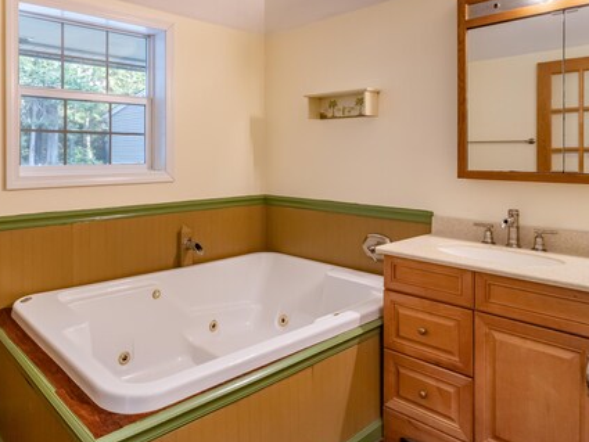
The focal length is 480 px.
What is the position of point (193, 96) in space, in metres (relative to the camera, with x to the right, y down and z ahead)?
(-0.64, -0.79, 2.91)

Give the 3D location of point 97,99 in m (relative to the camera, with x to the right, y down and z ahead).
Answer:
(-1.10, -0.68, 2.53)

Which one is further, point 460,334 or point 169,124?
point 169,124

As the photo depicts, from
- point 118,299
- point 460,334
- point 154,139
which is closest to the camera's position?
point 460,334

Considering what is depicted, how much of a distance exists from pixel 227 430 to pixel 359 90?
188 cm

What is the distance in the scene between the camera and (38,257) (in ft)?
7.40

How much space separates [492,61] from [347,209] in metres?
1.12

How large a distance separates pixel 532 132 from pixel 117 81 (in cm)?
217

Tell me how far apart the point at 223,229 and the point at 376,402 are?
4.76ft

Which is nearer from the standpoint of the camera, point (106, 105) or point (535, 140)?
point (535, 140)

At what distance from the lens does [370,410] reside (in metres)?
2.19

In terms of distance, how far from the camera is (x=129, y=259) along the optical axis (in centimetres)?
263

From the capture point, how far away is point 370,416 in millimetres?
2199

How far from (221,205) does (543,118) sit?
1860mm

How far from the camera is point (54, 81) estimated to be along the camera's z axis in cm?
238

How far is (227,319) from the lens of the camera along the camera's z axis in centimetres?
289

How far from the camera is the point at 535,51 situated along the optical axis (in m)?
2.14

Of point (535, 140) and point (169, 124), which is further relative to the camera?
point (169, 124)

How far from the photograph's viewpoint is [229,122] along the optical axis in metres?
3.14

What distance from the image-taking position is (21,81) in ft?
7.41

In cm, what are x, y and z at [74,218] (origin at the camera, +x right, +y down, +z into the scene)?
(-115, -1, 237)

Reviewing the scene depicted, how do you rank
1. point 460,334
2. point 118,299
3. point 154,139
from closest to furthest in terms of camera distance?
point 460,334
point 118,299
point 154,139

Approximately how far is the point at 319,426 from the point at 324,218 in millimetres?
1404
